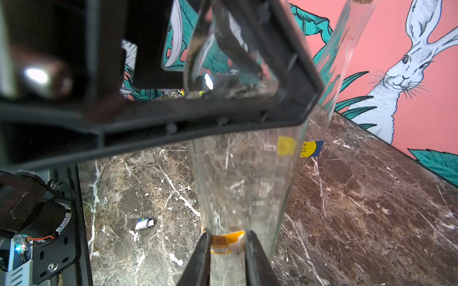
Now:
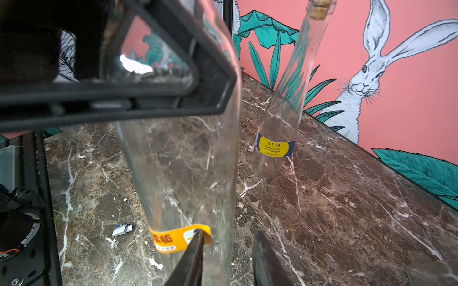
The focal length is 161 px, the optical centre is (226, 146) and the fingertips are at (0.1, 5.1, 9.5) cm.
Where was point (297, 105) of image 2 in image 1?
[325, 101]
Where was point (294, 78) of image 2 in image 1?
[322, 72]
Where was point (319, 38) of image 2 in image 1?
[361, 26]
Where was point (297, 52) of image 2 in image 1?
[332, 44]
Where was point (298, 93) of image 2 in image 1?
[327, 88]
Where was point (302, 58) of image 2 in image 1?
[335, 50]
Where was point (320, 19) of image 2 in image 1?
[367, 2]
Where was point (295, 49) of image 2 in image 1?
[331, 41]
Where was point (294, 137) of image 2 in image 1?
[321, 136]
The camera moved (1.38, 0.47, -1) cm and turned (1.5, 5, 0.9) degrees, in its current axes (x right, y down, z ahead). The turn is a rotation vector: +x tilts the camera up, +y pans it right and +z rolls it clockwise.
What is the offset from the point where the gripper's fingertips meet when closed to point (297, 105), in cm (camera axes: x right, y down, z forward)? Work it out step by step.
Same point in image 1: (325, 101)
Lens distortion: small
With the camera's turn undone = (325, 101) rotated by (-1.5, -5, -0.9) degrees = (305, 106)
Parallax in x = 305 - 297 = 8 px, too small to triangulate
Estimated depth ≈ 25.5 cm
Right of the camera ≈ 11.2 cm
Down from the camera ≈ -6.1 cm
From the fingertips = (right, down, depth) - fingertips = (11.2, -6.1, 25.5) - (0.1, 5.1, 9.5) = (11.1, -11.2, 16.0) cm
Between the fingers? no
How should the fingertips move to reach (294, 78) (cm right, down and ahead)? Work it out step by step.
Same point in image 1: (322, 72)
Lens distortion: small, but non-square pixels can throw off triangulation
Estimated depth ≈ 23.0 cm
Right of the camera ≈ 9.6 cm
Down from the camera ≈ -9.2 cm
From the fingertips = (right, down, depth) - fingertips = (9.6, -9.2, 23.0) - (0.1, 5.1, 9.5) = (9.5, -14.3, 13.5) cm
Between the fingers? no
